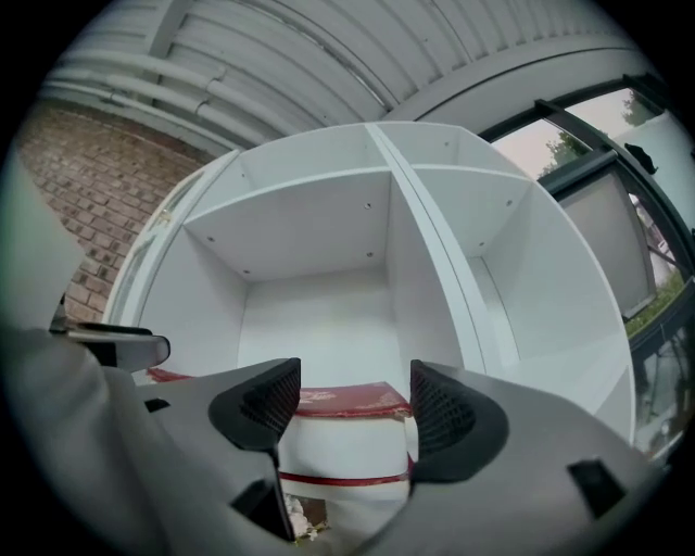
1. When you look at this photo, can you tell me which of the two, the spot at (395, 374) or the spot at (298, 252), is positioned farther away from the camera that took it?
A: the spot at (395, 374) B: the spot at (298, 252)
B
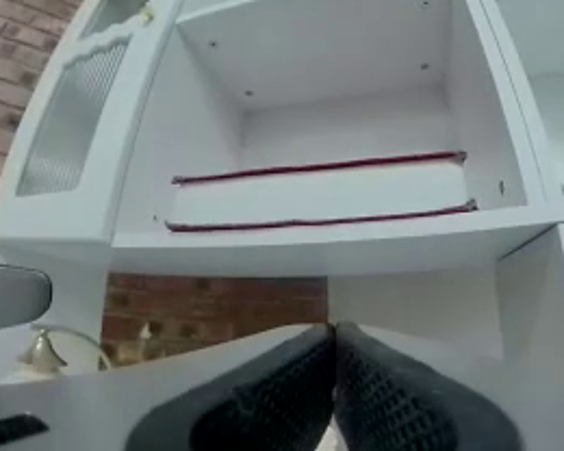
2. When you look at this photo, can you tell me which of the two, the spot at (68, 202) or the spot at (508, 246), is positioned farther away from the camera that took it?
A: the spot at (68, 202) B: the spot at (508, 246)
A
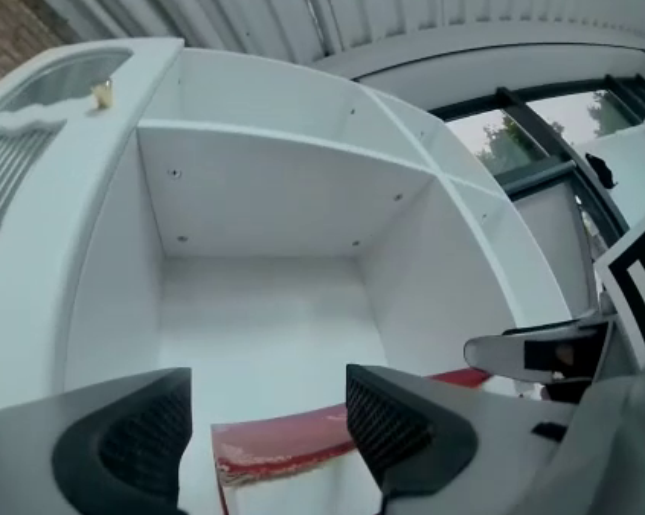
3. When you look at this photo, can you tell me which of the two, the spot at (139, 250) or the spot at (400, 303), is positioned farther away from the camera that took it?
A: the spot at (139, 250) B: the spot at (400, 303)
B
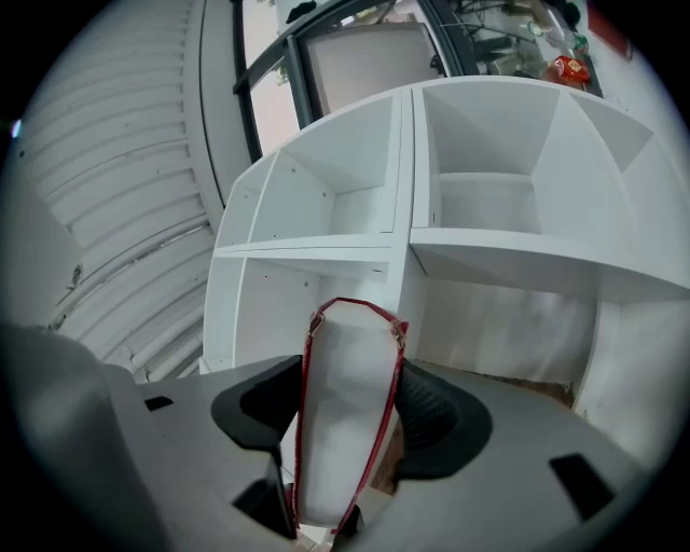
4. When you look at this photo, can you tell me which of the two, the spot at (237, 284) or the spot at (349, 150), is positioned farther away from the camera that took it?
A: the spot at (237, 284) B: the spot at (349, 150)
A
